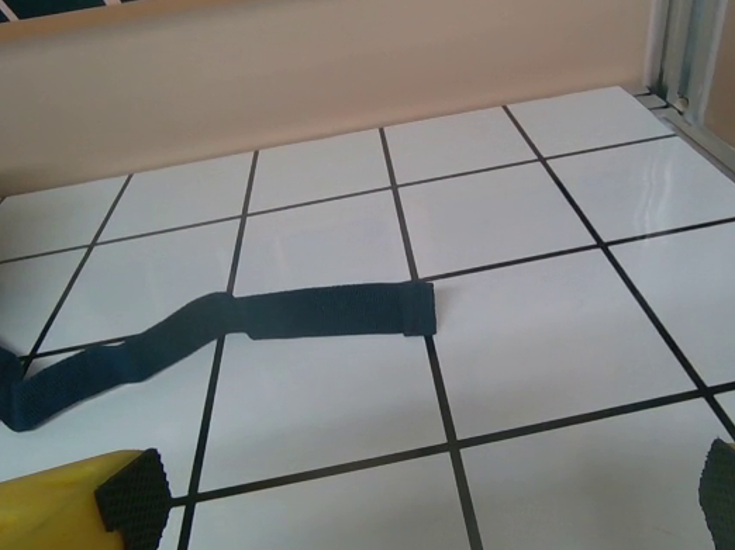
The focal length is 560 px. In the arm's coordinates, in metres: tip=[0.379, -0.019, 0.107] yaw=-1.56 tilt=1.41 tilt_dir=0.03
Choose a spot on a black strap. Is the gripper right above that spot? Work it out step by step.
Black strap: at (276, 314)
Where the gripper would land: below the picture
Offset right in the picture ≈ -0.083 m
Offset up in the picture ≈ 0.148 m
Picture right, in the arm's axes = (cos(yaw), sin(yaw)) = (cos(-1.56), sin(-1.56)) = (0.011, -1.000)
Picture up, in the arm's axes = (-sin(yaw), cos(yaw)) = (1.000, 0.011)
Move = offset right * picture right + offset up * picture up = -0.083 * (0.011, -1.000) + 0.148 * (1.000, 0.011) = (0.147, 0.085) m
New position = tip + move = (0.379, -0.019) + (0.147, 0.085) = (0.526, 0.066) m
Distance to move = sqrt(0.147^2 + 0.085^2) = 0.170 m
Lined up (within 0.02 m)? 0.170 >= 0.02, so no
